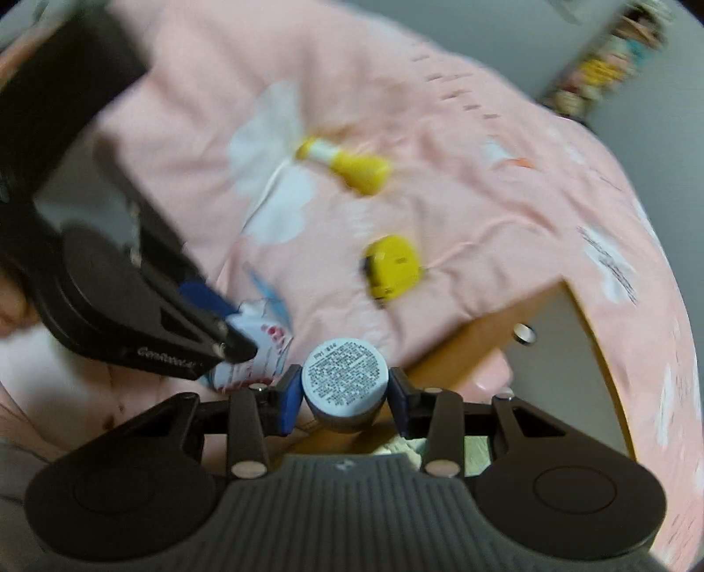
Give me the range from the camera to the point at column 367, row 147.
about 322 mm
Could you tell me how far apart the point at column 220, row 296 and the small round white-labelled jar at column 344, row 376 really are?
about 105 mm
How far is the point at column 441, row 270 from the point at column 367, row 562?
about 292 mm
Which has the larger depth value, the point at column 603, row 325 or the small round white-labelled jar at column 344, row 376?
the point at column 603, row 325
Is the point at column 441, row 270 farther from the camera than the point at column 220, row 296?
yes
